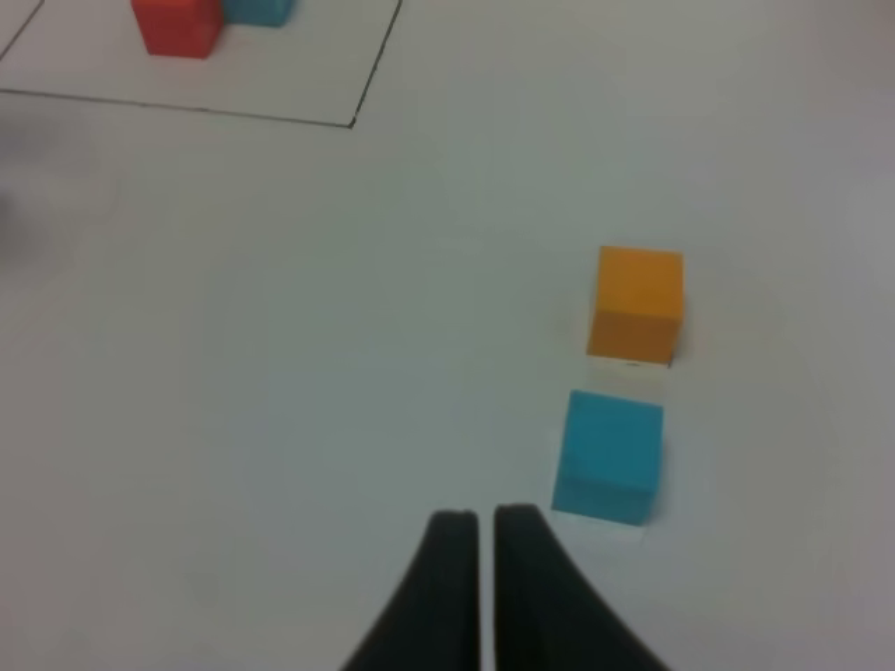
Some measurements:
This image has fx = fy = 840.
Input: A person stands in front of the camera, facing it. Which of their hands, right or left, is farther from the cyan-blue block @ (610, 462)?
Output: right
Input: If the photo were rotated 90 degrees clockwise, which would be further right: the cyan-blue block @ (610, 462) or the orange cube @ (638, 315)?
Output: the orange cube
